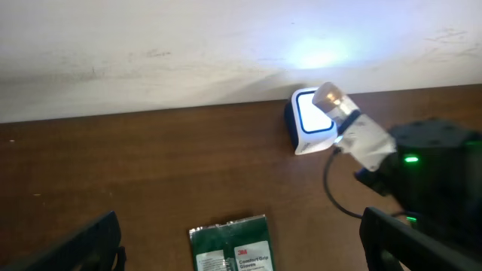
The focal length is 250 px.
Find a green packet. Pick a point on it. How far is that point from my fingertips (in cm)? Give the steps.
Where the fingertips would meet: pixel (240, 223), depth ~ 9.5 cm
Green packet: pixel (231, 245), depth ~ 43.8 cm
Ahead = object depth - fingertip depth = 43.8 - 9.5 = 34.3 cm
Right of the fingertips ~ -1.9 cm
Down from the fingertips ~ 16.2 cm
Total distance = sqrt(ahead**2 + right**2 + down**2) = sqrt(34.3**2 + (-1.9)**2 + 16.2**2) = 38.0 cm
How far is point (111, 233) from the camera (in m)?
0.089
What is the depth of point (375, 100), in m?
0.628
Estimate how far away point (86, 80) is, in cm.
41.7
